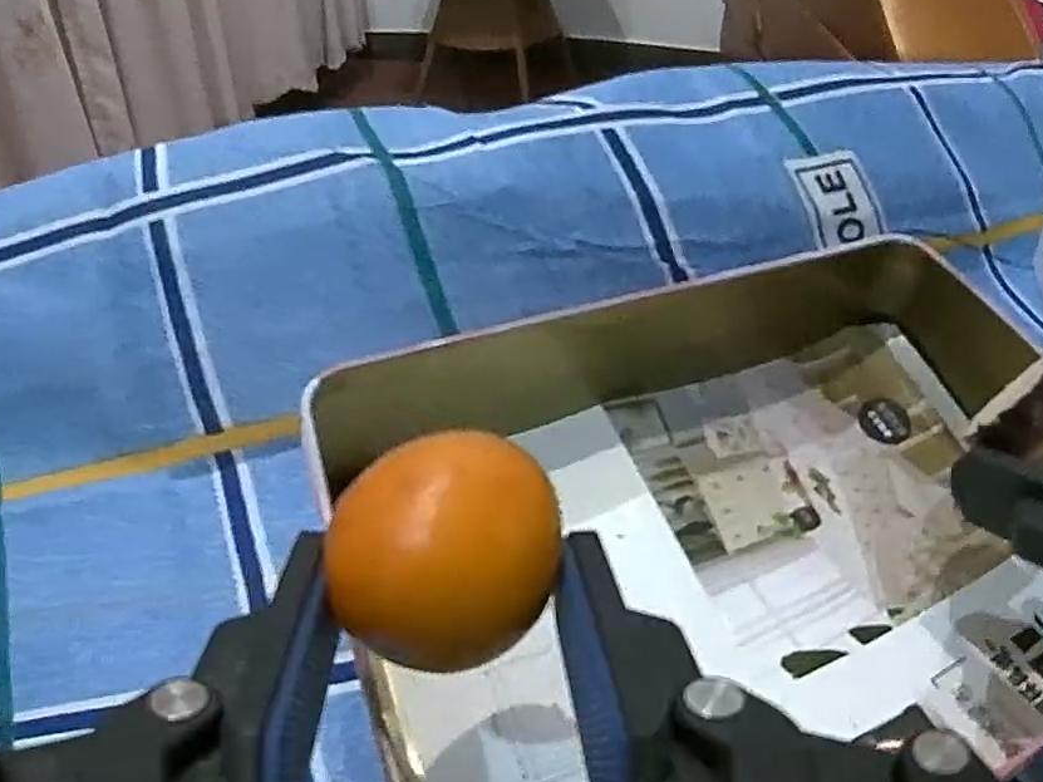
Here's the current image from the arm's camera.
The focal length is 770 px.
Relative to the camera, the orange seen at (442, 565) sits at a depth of 9.8 cm.
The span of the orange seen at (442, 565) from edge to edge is 3.4 cm.
